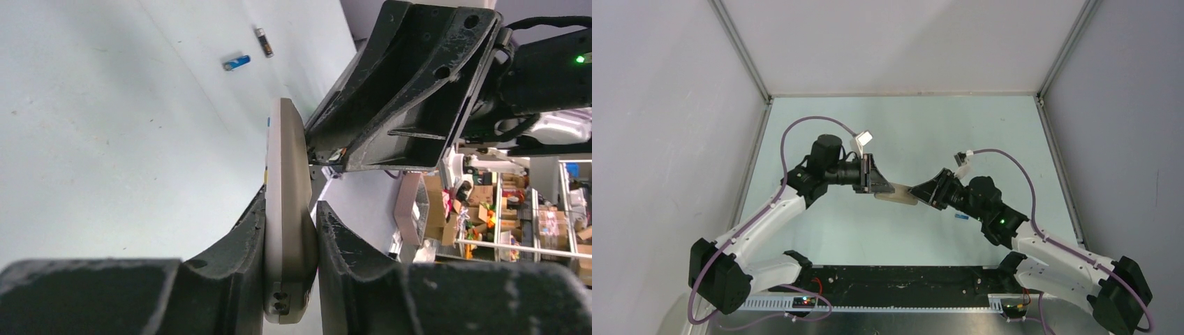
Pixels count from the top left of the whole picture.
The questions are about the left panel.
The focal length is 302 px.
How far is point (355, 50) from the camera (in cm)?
69.6
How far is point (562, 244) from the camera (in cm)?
342.6
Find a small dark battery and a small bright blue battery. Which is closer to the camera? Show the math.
Small dark battery: at (263, 43), depth ~ 44.2 cm
Small bright blue battery: at (237, 64), depth ~ 39.6 cm
Comparison: 39.6 < 44.2
Closer to the camera: small bright blue battery
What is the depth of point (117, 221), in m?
0.286
